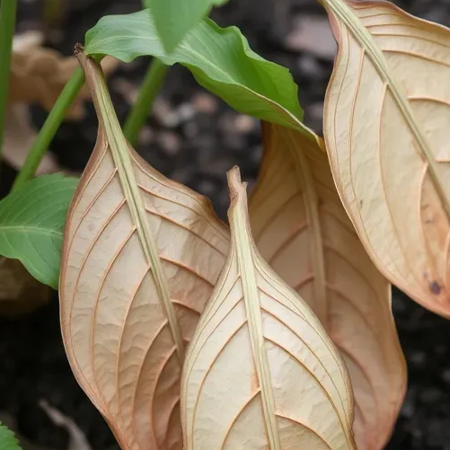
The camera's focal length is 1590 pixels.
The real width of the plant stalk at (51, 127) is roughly 0.004 metres.
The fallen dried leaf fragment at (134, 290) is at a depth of 0.361 metres.
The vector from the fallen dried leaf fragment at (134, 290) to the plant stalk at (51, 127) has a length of 0.050 metres.
